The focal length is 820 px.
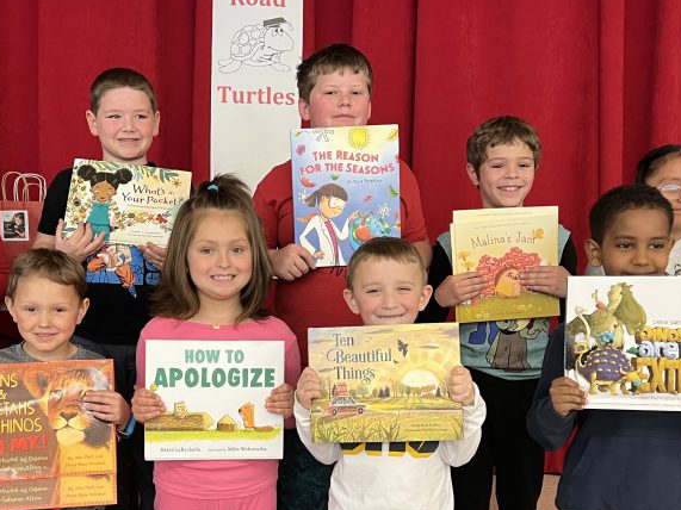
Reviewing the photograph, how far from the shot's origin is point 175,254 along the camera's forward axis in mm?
2038

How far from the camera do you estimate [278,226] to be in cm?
238

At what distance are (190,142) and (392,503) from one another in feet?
7.89

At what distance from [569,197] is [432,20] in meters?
1.03

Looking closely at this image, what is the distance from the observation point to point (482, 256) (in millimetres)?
2333

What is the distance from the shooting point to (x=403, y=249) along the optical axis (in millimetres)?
2006

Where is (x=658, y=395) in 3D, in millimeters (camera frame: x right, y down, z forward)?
(722, 322, 1908)

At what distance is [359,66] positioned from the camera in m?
2.42

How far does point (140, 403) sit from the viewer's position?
191 cm

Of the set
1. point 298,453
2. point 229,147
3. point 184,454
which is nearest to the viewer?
point 184,454

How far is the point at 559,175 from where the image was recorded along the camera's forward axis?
3963 millimetres

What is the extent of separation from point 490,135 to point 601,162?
1621 mm

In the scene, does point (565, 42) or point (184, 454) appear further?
point (565, 42)

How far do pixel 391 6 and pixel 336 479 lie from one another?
8.46ft

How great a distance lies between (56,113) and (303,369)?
222cm

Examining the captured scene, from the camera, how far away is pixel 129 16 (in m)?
3.72

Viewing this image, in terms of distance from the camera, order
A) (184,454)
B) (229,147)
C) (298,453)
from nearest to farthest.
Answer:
1. (184,454)
2. (298,453)
3. (229,147)

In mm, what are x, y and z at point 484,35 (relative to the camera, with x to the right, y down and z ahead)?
(654, -1001, 3951)

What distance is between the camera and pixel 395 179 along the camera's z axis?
7.56 ft

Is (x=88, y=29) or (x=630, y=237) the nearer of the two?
(x=630, y=237)

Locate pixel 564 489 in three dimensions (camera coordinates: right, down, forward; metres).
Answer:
(0.55, 0.58, 2.02)

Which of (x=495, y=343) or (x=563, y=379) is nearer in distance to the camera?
(x=563, y=379)

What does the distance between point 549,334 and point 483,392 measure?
0.87 feet
